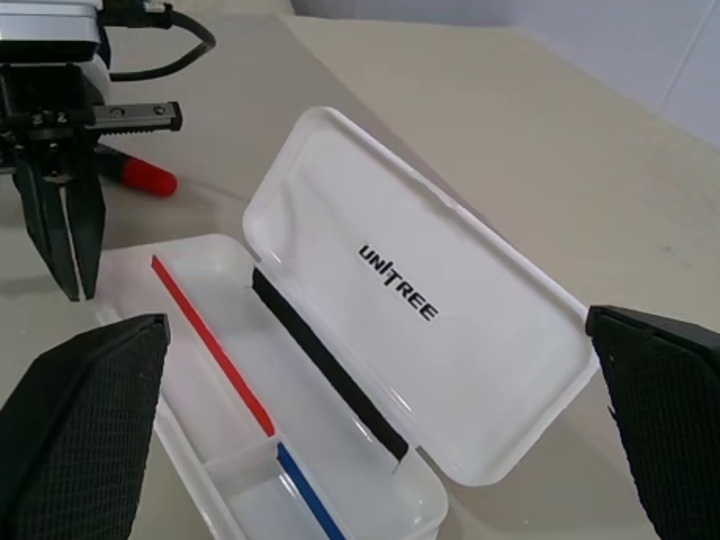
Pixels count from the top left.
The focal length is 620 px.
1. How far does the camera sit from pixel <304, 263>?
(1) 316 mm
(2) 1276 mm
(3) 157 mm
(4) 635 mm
(1) 316 mm
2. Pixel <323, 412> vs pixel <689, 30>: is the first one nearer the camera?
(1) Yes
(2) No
(1) Yes
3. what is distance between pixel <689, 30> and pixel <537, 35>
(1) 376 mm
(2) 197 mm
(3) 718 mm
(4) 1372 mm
(2) 197 mm
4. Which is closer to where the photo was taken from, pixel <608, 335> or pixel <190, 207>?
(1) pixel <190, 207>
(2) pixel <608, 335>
(2) pixel <608, 335>
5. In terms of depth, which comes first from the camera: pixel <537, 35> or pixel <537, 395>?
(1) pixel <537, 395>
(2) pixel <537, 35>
(1) pixel <537, 395>
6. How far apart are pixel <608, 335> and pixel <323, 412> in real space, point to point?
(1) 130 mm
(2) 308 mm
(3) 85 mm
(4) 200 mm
(4) 200 mm
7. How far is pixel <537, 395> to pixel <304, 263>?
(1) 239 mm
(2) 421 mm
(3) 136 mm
(3) 136 mm
